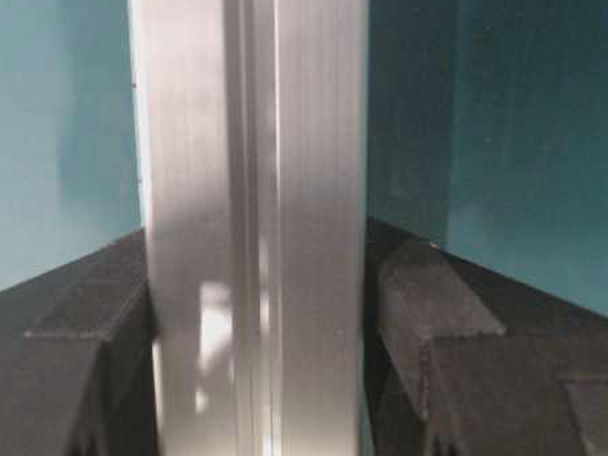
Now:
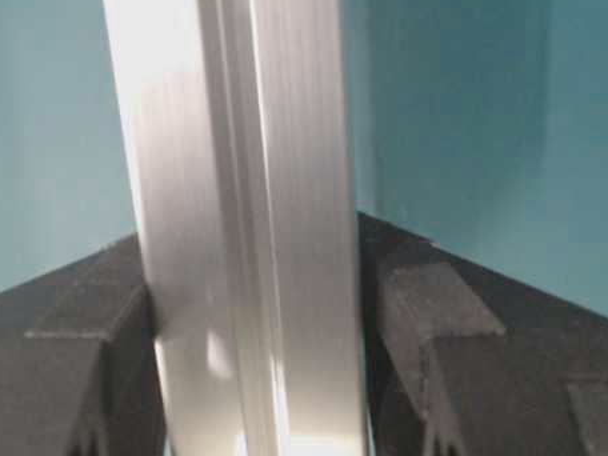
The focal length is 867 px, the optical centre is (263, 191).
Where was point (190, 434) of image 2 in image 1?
moved
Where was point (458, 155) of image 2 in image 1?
hidden
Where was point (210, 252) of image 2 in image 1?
moved
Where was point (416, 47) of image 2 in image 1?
[545, 175]
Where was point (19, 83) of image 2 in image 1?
out of view
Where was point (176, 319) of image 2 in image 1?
moved
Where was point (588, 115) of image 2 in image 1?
out of view
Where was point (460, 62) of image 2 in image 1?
out of view
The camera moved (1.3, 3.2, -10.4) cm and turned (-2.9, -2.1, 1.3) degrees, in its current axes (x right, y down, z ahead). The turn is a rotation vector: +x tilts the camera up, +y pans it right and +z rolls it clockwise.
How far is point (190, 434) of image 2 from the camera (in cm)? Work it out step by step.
In image 1: it moved, so can't triangulate
Estimated depth ≈ 12.0 cm
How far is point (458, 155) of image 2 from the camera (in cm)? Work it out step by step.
In image 1: hidden, so can't triangulate
Estimated depth ≈ 28.0 cm
